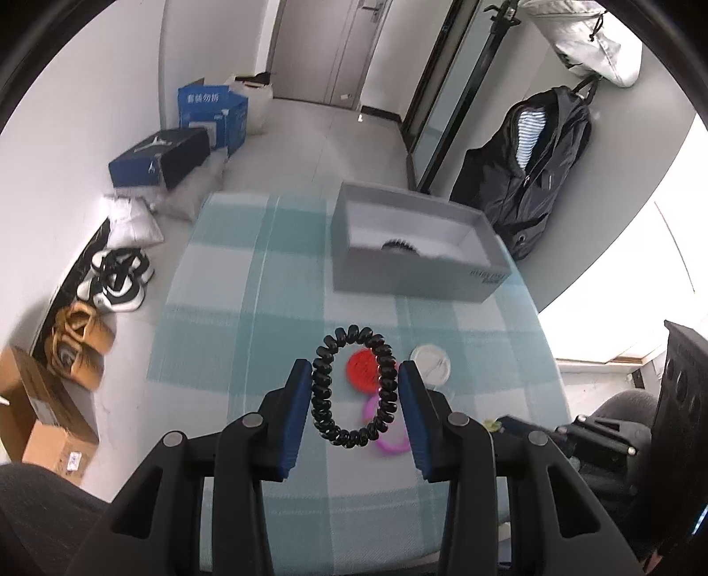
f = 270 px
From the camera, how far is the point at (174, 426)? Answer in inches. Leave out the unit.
6.1
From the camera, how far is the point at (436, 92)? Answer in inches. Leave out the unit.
43.4
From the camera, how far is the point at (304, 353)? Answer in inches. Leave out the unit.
8.7
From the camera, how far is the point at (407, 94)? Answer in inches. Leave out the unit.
70.5
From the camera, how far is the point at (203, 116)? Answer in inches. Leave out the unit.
34.9
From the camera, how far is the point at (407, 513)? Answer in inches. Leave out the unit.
6.4
